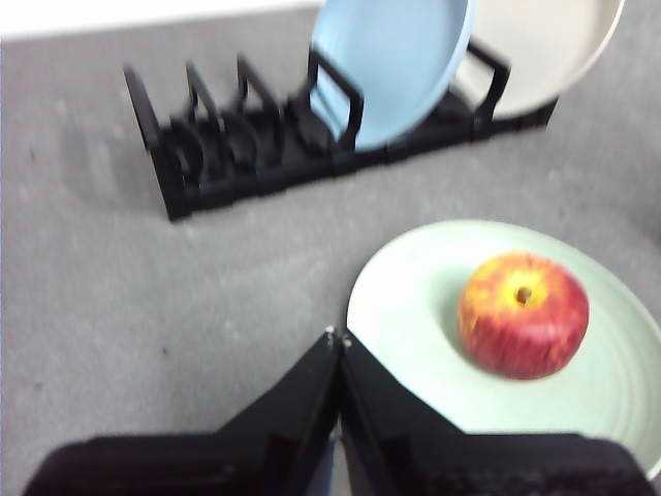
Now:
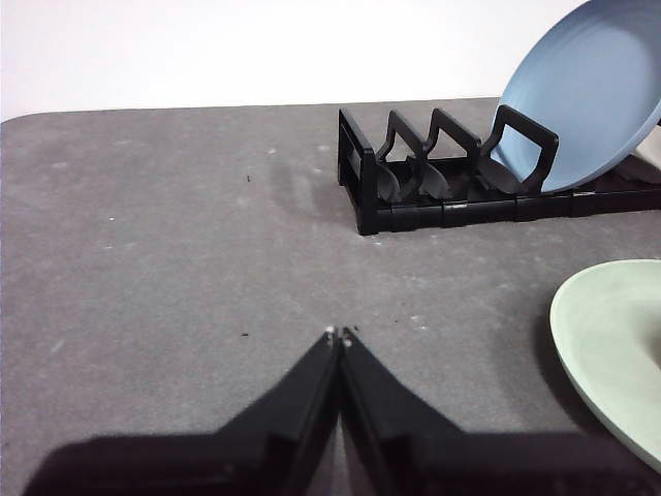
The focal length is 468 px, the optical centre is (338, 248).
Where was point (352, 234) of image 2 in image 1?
[161, 221]
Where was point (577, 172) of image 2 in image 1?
[387, 126]
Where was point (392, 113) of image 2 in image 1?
[190, 70]
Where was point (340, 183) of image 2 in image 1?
[145, 149]
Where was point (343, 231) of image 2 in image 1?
[150, 220]
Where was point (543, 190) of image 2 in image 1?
[357, 148]
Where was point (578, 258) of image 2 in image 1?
[389, 219]
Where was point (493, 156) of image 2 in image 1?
[312, 98]
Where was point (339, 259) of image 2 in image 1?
[146, 261]
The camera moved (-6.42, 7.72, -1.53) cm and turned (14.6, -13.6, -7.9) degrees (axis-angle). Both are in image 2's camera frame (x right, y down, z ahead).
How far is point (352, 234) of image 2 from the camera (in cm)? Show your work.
In image 1: (161, 221)
Lens distortion: small
With the camera's turn undone = (161, 221) rotated by (-14.6, 13.6, 7.9) degrees = (275, 324)
Parallax in y = 324 - 234 = 90 px
Pixels from centre = 324 - 248 = 76 px
Depth = (focal length * move down - pixels from centre * move ahead) / parallax = (468 * 7.72 - 76 * (-1.53)) / 90 = (3612.96 - (-116.28)) / 90 = 3729.24 / 90 = 41.4 cm
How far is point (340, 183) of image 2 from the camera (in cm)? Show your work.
In image 1: (145, 149)
Lens distortion: small
With the camera's turn undone = (145, 149) rotated by (-14.6, 13.6, 7.9) degrees = (275, 256)
Parallax in y = 256 - 183 = 73 px
Pixels from centre = 256 - 248 = 8 px
Depth = (focal length * move down - pixels from centre * move ahead) / parallax = (468 * 7.72 - 8 * (-1.53)) / 73 = (3612.96 - (-12.24)) / 73 = 3625.2 / 73 = 49.7 cm
